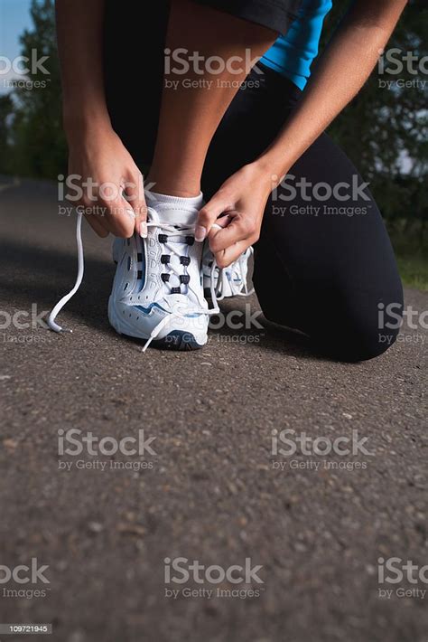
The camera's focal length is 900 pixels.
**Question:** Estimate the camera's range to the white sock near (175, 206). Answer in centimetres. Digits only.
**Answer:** 99.9

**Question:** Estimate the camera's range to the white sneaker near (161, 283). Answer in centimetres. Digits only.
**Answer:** 99.3

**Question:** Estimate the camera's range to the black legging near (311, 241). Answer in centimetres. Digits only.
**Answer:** 107.4

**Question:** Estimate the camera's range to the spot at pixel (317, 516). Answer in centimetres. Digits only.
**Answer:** 71.3

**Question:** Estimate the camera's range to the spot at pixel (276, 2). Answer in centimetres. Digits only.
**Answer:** 89.3

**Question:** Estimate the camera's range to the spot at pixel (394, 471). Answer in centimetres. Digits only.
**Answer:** 78.7

